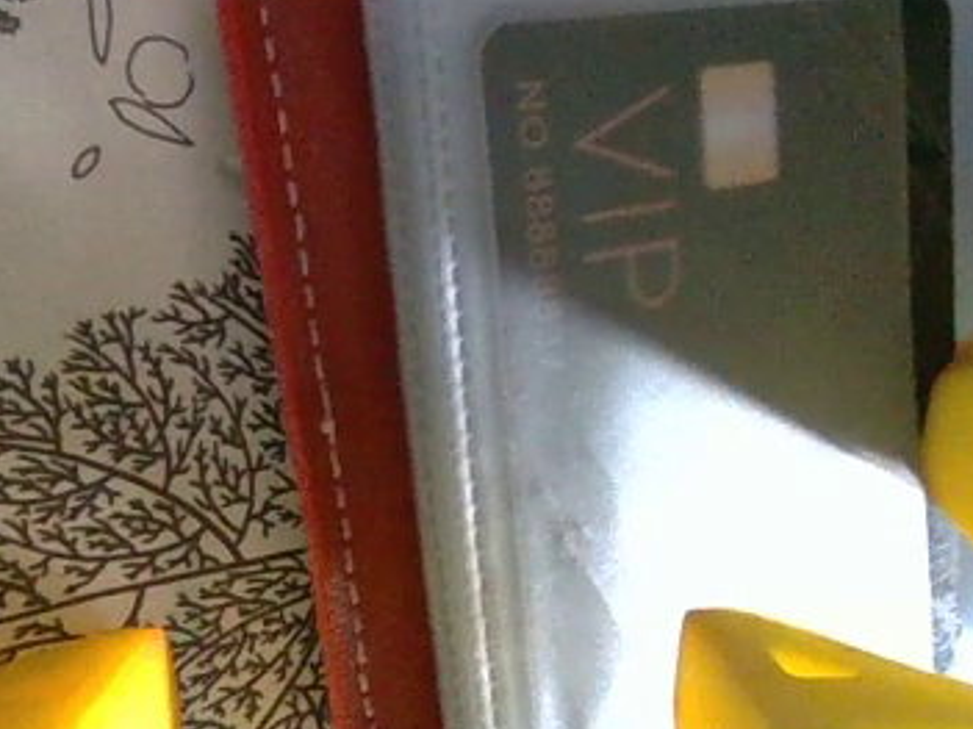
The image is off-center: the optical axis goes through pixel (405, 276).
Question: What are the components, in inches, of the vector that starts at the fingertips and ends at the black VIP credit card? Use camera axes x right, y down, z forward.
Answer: (1.1, -1.7, 0.2)

